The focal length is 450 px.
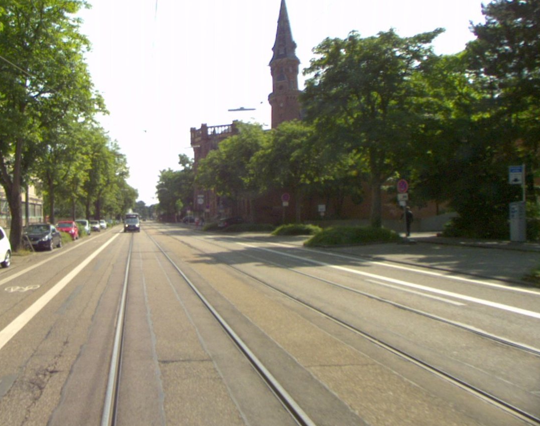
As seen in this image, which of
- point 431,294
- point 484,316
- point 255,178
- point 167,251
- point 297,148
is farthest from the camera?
point 255,178

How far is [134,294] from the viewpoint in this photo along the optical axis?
8999mm

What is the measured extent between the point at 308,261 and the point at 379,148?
29.8 feet

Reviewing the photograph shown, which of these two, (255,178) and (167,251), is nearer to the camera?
(167,251)

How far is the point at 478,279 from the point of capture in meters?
12.7

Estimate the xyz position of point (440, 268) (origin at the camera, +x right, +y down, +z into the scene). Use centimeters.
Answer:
(428, 152, 1434)

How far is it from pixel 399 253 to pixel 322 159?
18471 mm

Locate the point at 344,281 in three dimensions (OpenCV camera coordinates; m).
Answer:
(1.57, 1.62, 11.74)

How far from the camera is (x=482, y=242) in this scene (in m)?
22.2

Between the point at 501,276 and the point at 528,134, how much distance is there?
39.0 feet

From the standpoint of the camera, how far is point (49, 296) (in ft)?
28.9

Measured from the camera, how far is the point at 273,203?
5690 cm

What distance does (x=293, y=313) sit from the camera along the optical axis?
7827 millimetres

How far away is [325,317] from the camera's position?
25.5ft

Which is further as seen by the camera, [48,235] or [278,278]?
[48,235]

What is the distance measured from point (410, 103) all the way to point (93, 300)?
17909mm

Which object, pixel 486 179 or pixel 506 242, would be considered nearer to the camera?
pixel 506 242

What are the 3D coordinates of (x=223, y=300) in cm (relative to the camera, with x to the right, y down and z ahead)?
(-95, 167, 876)

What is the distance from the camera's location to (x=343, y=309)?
8374 mm

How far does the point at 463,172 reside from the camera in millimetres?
24780

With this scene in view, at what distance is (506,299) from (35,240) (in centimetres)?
1877

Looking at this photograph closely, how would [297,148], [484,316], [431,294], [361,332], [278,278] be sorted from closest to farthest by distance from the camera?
[361,332]
[484,316]
[431,294]
[278,278]
[297,148]

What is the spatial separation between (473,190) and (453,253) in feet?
22.1
